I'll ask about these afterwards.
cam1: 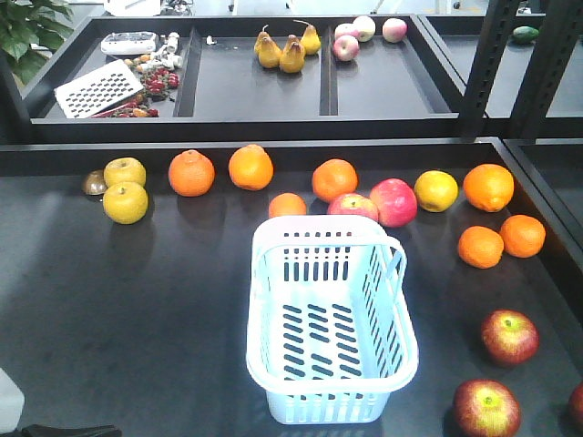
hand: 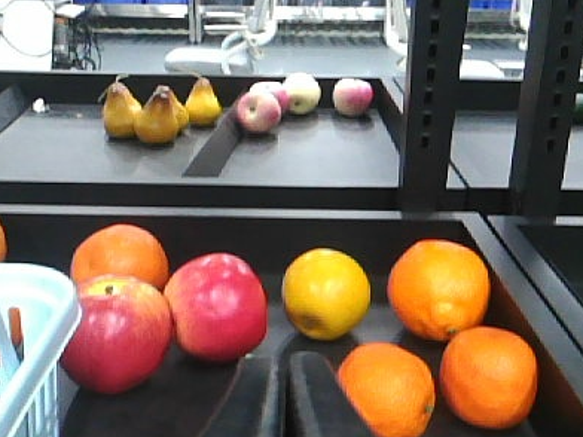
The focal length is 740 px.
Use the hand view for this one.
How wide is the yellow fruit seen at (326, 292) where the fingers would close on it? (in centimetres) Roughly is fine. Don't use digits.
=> eight centimetres
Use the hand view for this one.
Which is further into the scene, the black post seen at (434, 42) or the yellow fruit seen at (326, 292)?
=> the black post
